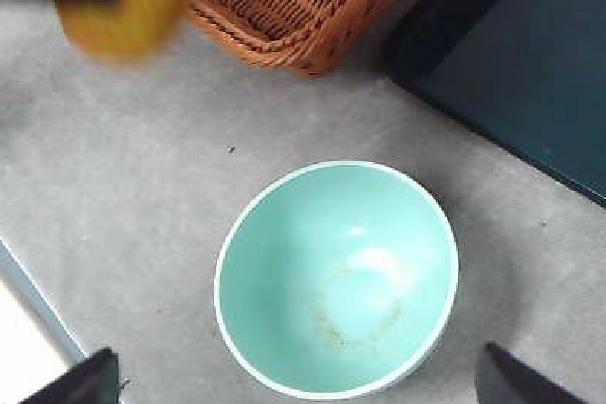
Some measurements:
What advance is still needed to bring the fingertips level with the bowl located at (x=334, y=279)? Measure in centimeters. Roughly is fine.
About 23 cm.
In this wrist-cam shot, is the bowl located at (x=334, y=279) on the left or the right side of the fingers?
Right.
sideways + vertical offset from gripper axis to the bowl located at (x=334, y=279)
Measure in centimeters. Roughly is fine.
Right 2 cm and down 10 cm.
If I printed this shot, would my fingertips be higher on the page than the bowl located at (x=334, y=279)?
No.
